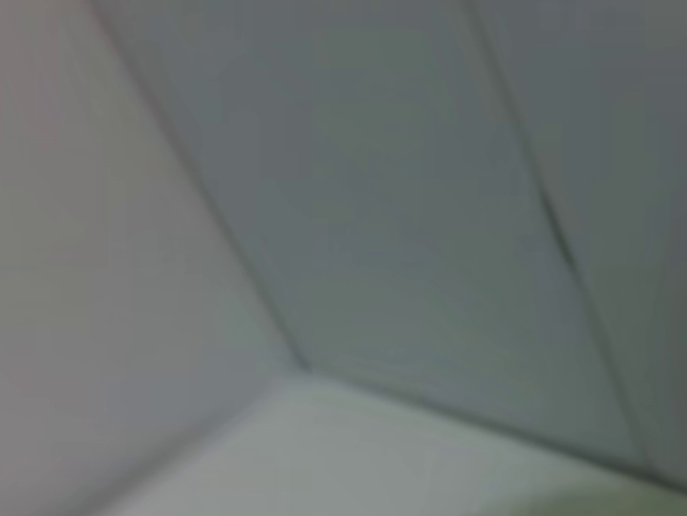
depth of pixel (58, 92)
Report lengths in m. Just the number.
0.830
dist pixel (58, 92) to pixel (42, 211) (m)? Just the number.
0.090
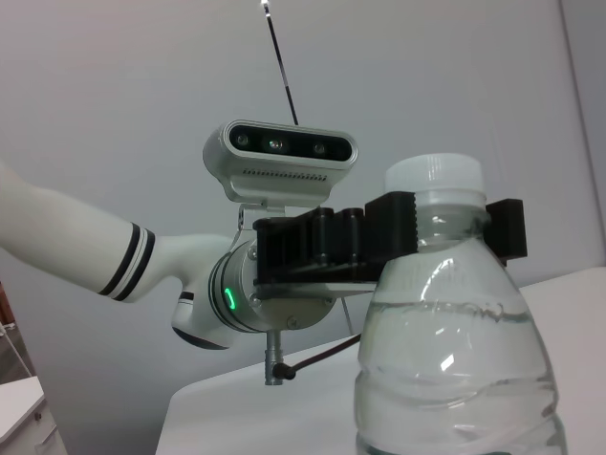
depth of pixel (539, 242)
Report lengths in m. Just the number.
0.769
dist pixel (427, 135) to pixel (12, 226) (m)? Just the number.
0.514
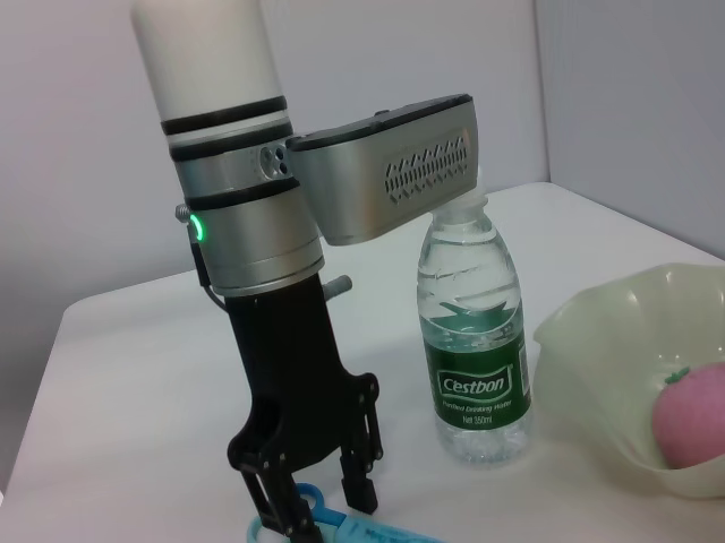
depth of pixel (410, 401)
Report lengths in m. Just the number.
0.486
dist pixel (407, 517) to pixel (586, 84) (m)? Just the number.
0.523
